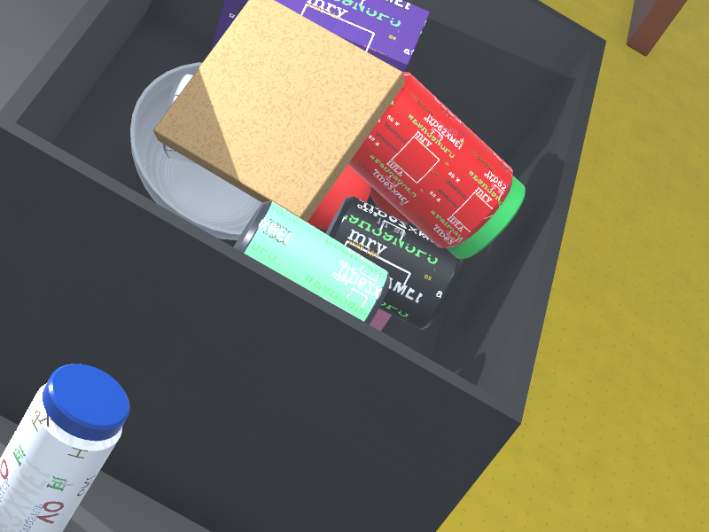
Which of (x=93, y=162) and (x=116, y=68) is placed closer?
(x=93, y=162)

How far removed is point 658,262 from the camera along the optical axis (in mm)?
3924

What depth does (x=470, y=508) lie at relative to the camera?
120.12 inches

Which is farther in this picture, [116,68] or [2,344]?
[116,68]

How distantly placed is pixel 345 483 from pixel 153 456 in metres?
0.139

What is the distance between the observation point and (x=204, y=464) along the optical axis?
52.28 inches

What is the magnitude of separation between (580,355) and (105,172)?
2.041 m

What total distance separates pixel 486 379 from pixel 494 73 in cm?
48.5

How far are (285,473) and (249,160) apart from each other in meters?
0.243

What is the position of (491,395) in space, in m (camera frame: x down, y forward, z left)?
(0.087, 1.258, -0.092)

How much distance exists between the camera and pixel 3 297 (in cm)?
128.6

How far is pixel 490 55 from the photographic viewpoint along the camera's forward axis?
1766 mm

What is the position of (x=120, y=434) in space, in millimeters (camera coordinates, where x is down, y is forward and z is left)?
(110, 1226, 153)

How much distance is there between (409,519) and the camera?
1.315 meters

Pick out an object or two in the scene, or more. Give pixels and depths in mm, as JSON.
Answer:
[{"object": "box", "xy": [279, 106], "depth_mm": 1417}]

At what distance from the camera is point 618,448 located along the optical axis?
3.372 meters

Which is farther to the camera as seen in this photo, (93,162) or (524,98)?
(524,98)

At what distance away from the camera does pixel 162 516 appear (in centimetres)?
134.8
